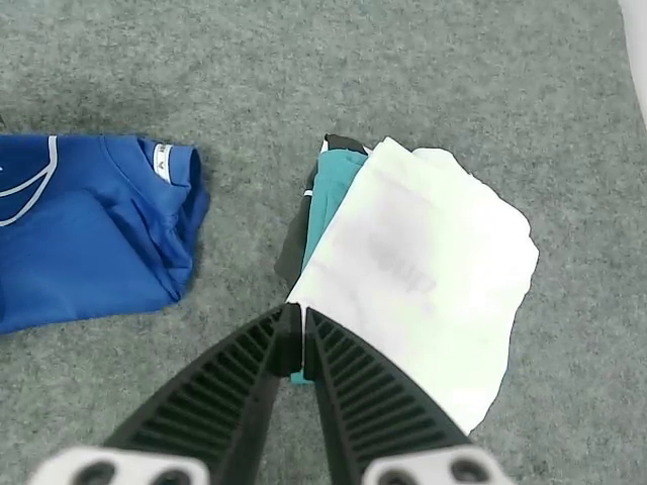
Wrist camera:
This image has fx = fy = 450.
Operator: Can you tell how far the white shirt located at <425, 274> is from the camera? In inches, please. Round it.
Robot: 12 inches
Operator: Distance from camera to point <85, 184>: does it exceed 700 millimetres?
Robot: no
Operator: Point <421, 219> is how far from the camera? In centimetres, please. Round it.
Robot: 31 centimetres
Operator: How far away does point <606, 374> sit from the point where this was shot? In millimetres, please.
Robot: 383 millimetres
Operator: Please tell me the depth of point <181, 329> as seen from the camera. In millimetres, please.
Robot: 315 millimetres
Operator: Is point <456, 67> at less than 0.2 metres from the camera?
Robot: no
